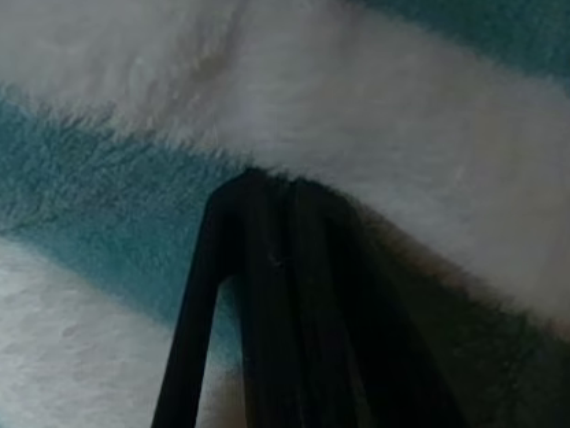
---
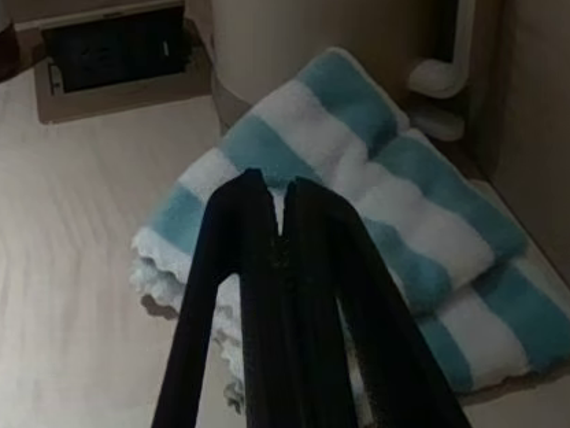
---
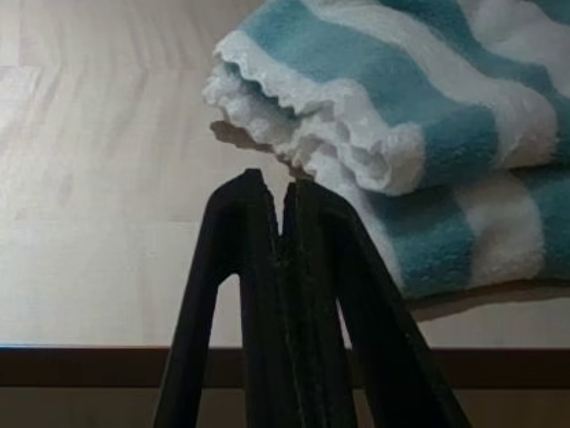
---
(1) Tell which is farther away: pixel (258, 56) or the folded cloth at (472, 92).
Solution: Pixel (258, 56).
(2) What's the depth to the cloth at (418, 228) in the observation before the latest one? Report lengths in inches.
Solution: Roughly 17.6 inches.
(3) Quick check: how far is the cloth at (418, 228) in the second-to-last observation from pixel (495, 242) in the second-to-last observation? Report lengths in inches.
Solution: Roughly 1.5 inches.
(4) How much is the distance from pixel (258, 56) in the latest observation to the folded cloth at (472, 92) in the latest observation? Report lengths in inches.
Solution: Roughly 4.0 inches.
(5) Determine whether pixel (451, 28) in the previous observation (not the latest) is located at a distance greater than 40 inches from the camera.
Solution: No.
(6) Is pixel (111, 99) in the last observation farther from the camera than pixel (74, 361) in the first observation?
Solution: Yes.
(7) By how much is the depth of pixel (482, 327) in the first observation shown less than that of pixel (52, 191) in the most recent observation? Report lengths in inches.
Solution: 9.2 inches.
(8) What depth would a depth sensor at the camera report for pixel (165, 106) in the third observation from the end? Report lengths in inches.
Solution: Roughly 4.6 inches.
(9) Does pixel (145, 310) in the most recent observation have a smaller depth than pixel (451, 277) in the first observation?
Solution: No.
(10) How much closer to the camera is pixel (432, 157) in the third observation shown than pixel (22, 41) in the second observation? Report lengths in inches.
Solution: 17.2 inches.
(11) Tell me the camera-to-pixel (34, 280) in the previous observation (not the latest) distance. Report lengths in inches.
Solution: Roughly 19.9 inches.
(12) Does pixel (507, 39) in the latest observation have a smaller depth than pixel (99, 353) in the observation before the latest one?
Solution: Yes.
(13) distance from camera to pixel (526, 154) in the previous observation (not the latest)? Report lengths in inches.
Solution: Roughly 19.8 inches.
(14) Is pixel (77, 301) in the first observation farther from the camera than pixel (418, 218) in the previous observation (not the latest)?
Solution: No.
